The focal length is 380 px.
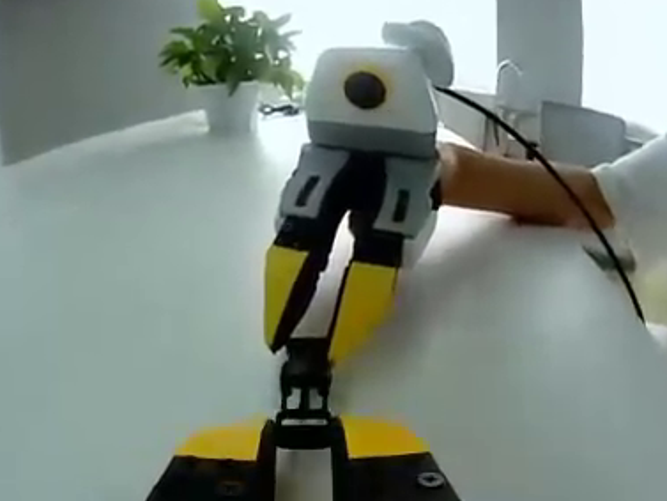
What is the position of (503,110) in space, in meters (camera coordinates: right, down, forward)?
(0.993, -0.787, 1.891)

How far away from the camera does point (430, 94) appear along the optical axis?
0.189m

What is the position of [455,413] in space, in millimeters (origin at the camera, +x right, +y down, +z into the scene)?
(57, 74, 154)

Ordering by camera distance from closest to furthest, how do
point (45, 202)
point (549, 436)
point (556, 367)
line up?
1. point (549, 436)
2. point (556, 367)
3. point (45, 202)

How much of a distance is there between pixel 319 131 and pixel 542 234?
0.870 ft

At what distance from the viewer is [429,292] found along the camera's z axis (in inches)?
9.66

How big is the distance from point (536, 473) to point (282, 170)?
1.592ft

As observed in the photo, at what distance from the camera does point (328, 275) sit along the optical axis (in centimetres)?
26.4

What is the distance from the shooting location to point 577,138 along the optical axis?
4.511 ft

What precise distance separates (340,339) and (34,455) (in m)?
0.149

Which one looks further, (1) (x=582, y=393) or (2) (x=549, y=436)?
(1) (x=582, y=393)

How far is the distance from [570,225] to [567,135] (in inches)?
54.39

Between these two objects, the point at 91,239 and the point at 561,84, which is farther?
the point at 561,84

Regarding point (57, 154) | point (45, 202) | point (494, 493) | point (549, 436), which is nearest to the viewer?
point (494, 493)

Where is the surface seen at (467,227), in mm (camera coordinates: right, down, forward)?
(133, -22, 353)

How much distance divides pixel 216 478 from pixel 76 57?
3167 mm

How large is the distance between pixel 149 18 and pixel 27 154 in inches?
70.77

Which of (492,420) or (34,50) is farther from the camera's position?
(34,50)

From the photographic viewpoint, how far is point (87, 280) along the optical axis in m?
0.239

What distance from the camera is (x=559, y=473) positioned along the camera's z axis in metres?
0.117

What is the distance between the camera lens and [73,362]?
162mm

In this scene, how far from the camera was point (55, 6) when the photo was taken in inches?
74.32

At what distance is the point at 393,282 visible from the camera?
0.169 meters
